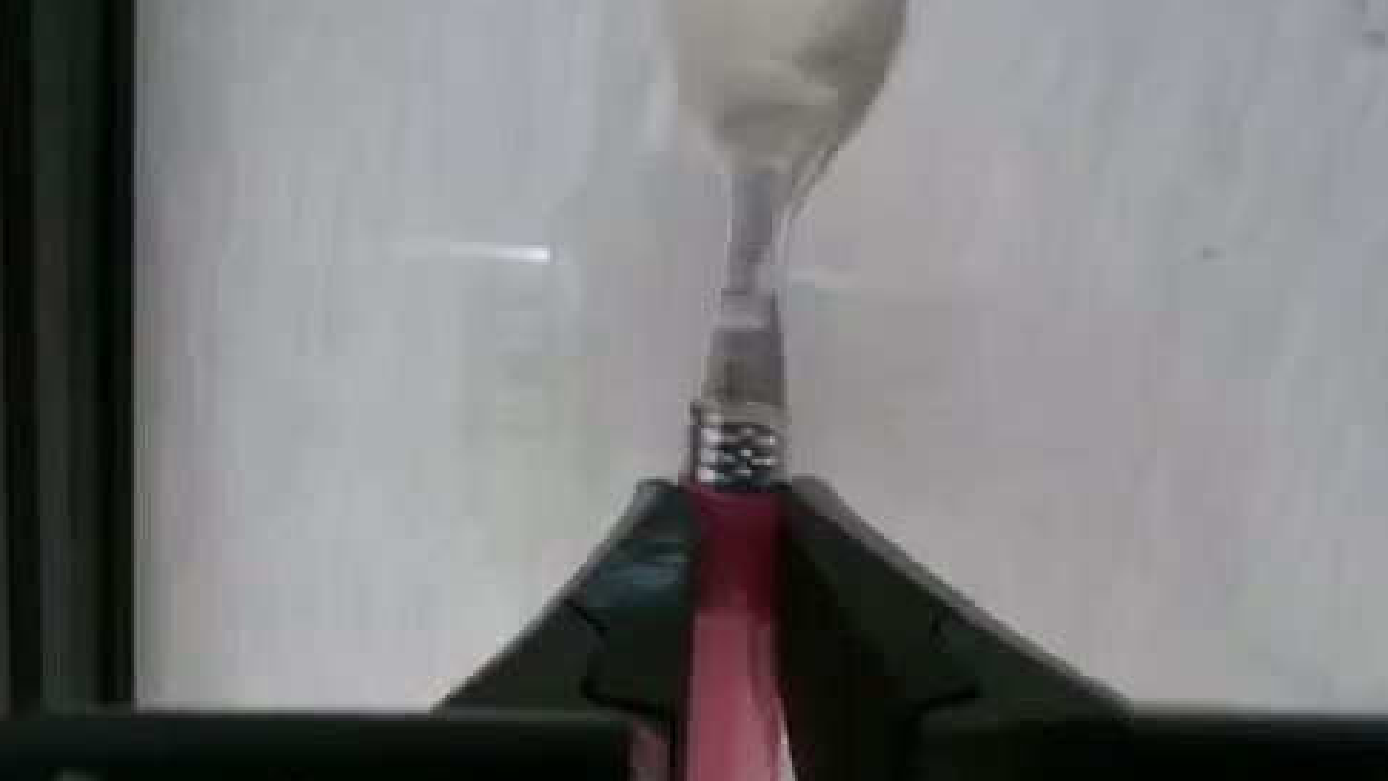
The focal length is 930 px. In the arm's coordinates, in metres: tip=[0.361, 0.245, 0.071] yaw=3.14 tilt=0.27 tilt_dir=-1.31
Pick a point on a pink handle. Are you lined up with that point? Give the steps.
Pink handle: at (731, 728)
Spot straight below the gripper: (720, 447)
Gap right in the image ≈ 0.000 m
Gap up in the image ≈ -0.017 m
Image right, in the arm's axes = (cos(yaw), sin(yaw)) = (cos(3.14), sin(3.14)) = (-1.000, 0.002)
Image up, in the arm's axes = (-sin(yaw), cos(yaw)) = (-0.002, -1.000)
Move = gap right × image right + gap up × image up = 0.000 × (-1.000, 0.002) + (-0.017) × (-0.002, -1.000) = (0.000, 0.017) m
New position = tip + move = (0.361, 0.245) + (0.000, 0.017) = (0.361, 0.262) m
Length of the move = √(0.000² + 0.017²) = 0.017 m
Lined up (within 0.02 m)? 0.017 < 0.02, so yes
